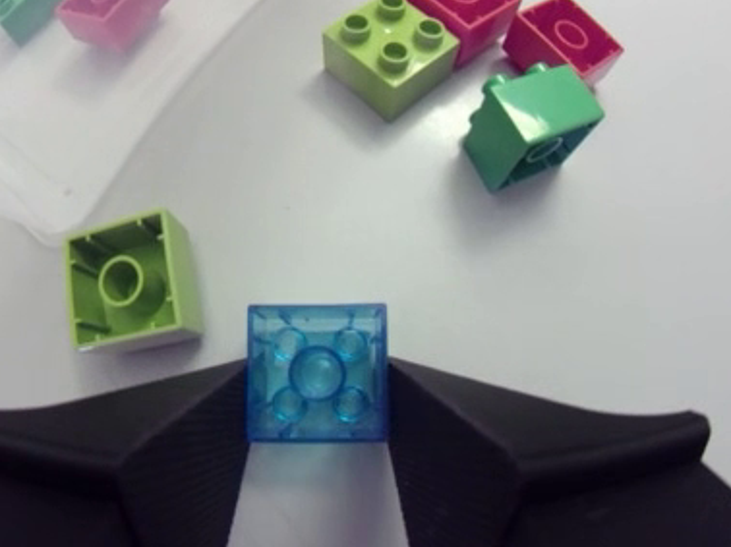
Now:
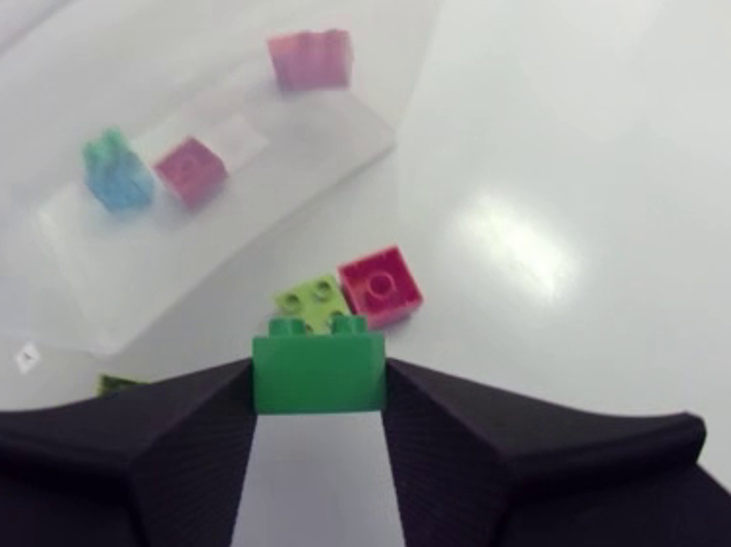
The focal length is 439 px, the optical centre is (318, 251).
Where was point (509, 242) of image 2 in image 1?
out of view
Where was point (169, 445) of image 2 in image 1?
on the gripper
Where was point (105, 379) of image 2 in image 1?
[73, 248]
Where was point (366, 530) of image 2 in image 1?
[584, 344]
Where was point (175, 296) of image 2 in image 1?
[156, 107]
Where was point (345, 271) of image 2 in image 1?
out of view
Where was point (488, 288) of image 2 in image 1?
hidden
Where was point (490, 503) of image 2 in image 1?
on the gripper
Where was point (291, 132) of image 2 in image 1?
out of view
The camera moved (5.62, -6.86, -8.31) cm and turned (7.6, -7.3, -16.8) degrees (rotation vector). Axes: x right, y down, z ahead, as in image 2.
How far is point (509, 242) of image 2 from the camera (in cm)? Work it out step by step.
In image 1: out of view, so can't triangulate
Estimated depth ≈ 23.6 cm
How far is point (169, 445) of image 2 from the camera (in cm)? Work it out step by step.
In image 1: it moves with the camera, so can't triangulate
Estimated depth ≈ 5.2 cm
